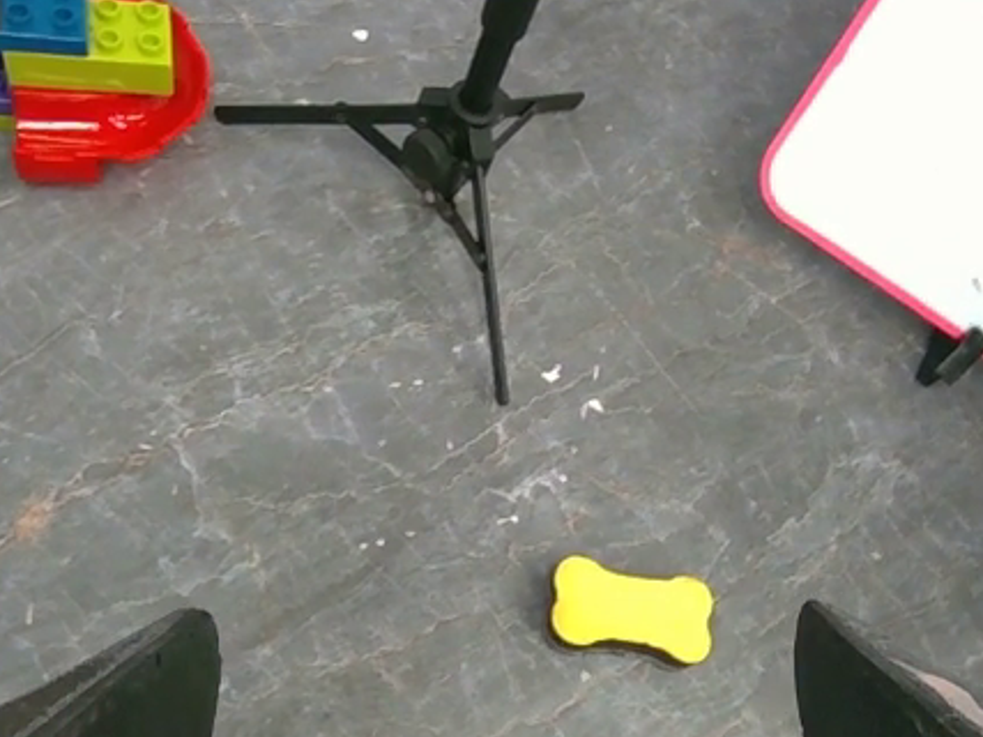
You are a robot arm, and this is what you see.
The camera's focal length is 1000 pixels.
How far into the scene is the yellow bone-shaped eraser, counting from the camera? 41.7 centimeters
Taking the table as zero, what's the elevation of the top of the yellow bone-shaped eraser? 1.9 centimeters
